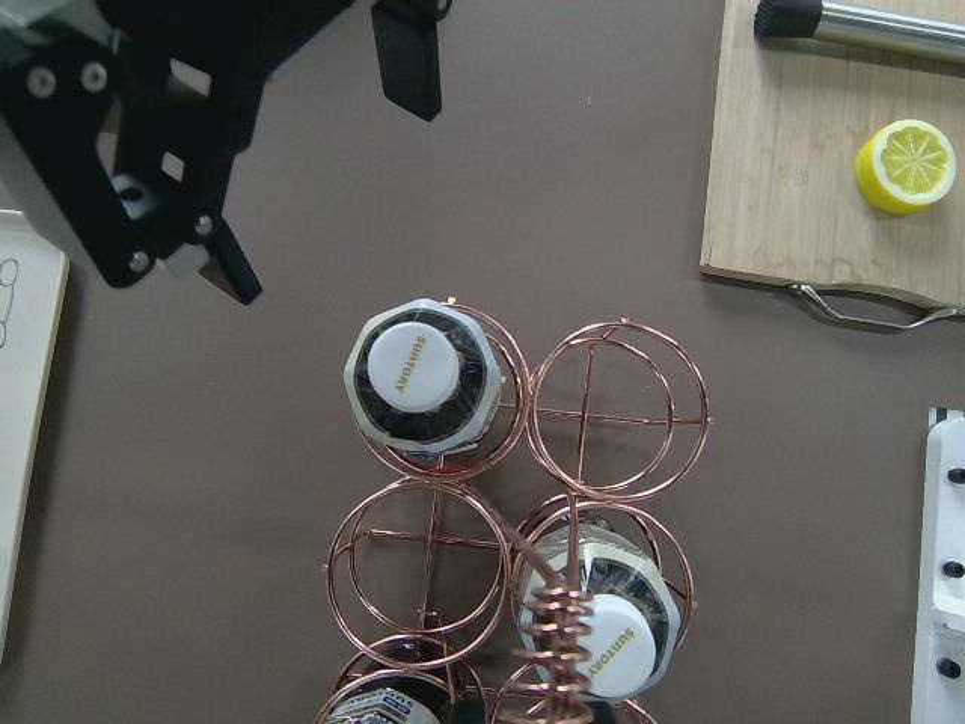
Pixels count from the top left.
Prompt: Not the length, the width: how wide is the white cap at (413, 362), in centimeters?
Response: Approx. 3.4 cm

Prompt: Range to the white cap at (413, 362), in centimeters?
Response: Approx. 26.2 cm

